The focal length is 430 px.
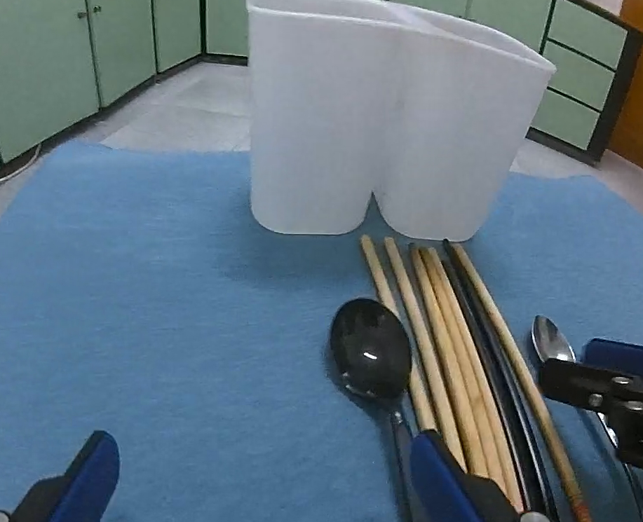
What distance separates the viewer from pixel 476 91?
177 millimetres

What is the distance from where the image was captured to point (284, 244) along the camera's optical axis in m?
0.230

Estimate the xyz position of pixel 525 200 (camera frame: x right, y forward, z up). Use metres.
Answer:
(0.161, 0.313, 0.052)

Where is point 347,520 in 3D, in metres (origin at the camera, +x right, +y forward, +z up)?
(0.011, 0.128, -0.087)

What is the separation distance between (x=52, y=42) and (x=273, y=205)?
1.432 meters

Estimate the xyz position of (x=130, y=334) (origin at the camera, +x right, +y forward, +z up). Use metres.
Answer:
(-0.083, 0.174, -0.031)

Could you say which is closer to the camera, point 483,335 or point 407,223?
point 483,335

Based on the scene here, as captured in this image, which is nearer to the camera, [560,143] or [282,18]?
[282,18]

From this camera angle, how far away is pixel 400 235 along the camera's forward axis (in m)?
0.249

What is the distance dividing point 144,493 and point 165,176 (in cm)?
20.7

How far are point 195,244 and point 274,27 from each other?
4.73 inches

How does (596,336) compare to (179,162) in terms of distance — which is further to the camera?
(179,162)

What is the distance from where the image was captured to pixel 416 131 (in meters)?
0.205

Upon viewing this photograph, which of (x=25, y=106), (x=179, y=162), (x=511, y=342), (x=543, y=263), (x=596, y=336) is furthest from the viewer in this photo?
(x=25, y=106)

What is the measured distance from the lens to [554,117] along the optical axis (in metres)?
1.769

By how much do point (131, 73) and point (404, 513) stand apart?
6.244 feet

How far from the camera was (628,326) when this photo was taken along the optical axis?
0.740ft

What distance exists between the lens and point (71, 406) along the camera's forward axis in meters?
0.144

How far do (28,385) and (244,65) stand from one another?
2.275 meters

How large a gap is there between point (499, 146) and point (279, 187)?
0.114 metres

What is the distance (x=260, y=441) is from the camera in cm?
14.7

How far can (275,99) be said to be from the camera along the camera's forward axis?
0.580 feet

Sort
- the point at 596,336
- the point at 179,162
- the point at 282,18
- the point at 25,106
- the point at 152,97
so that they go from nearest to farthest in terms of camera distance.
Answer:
the point at 282,18, the point at 596,336, the point at 179,162, the point at 25,106, the point at 152,97
